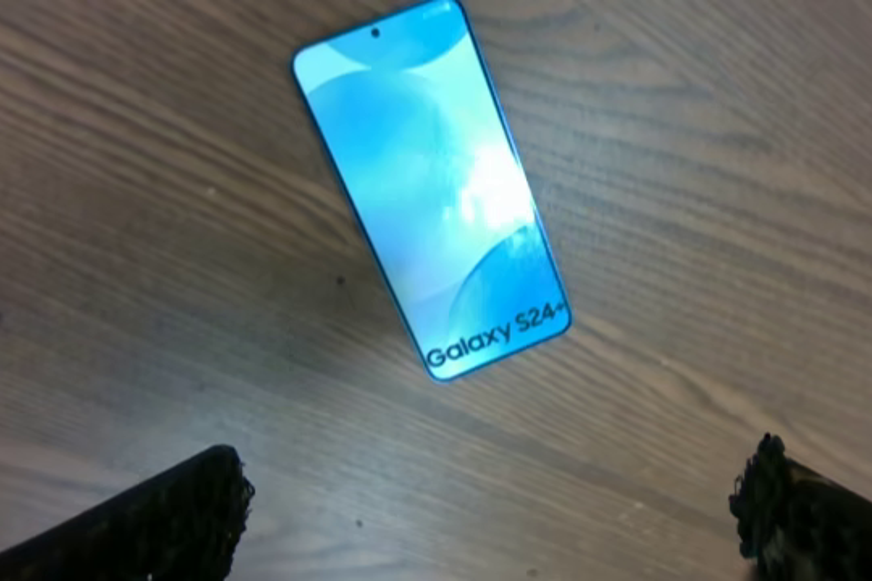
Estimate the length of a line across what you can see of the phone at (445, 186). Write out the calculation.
Physical span ≈ 7.4 cm
Edge pixels: (359, 220), (518, 159)
Span in the image = √((518 − 359)² + (220 − 159)²) = 170 px
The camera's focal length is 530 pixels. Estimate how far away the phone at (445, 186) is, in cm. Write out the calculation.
Distance = focal length × physical span ÷ span in the image = 530 × 7.4 ÷ 170 = 23.1 cm
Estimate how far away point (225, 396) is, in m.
0.24
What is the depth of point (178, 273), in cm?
22.5
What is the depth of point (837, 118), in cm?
26.3
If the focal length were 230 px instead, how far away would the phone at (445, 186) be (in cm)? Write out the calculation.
Distance = focal length × physical span ÷ span in the image = 230 × 7.4 ÷ 170 = 10.0 cm
